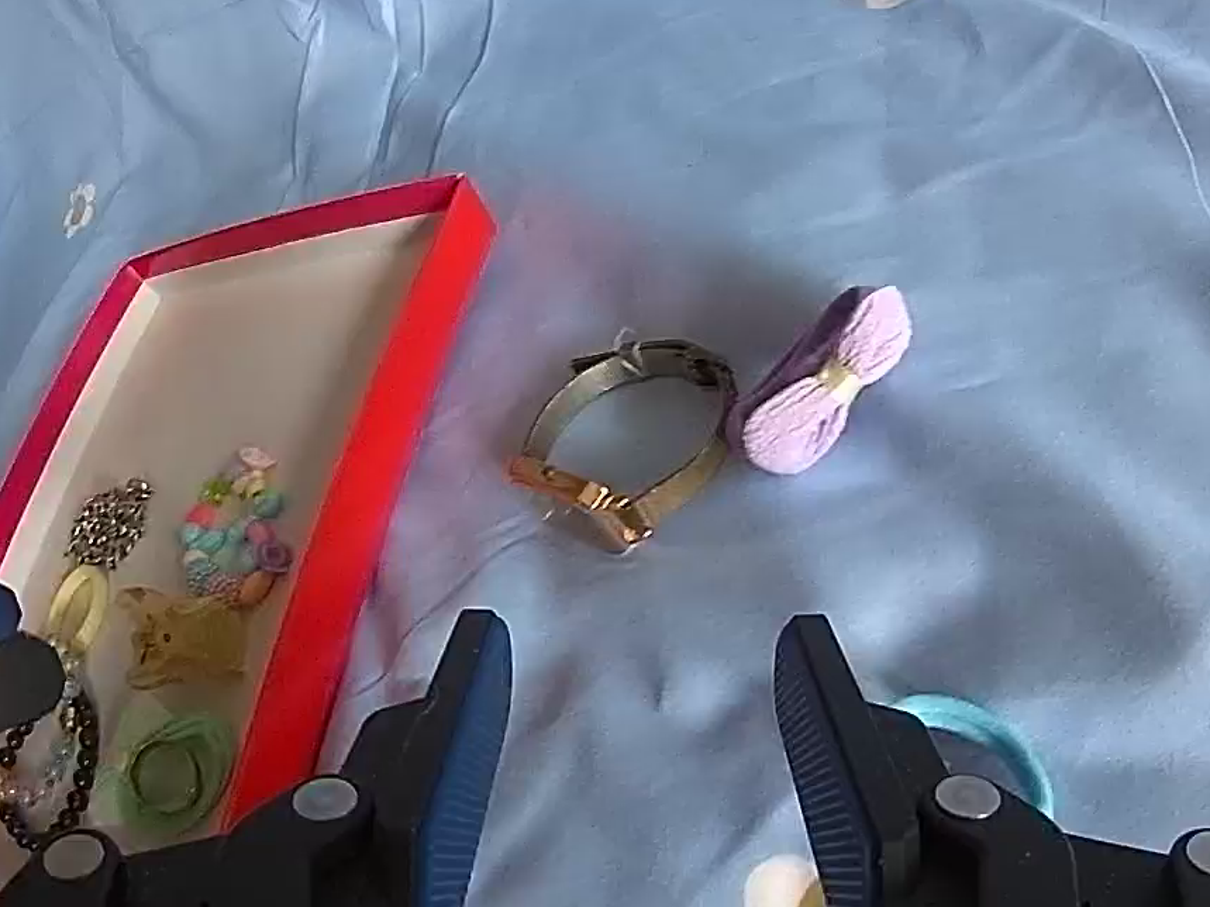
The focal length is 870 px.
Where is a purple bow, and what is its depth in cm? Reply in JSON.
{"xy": [790, 420], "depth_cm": 18.4}
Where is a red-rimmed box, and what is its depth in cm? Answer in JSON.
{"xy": [304, 331], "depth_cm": 32.0}
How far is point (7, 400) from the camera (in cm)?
44.6
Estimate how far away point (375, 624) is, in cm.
22.9
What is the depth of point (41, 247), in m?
0.568
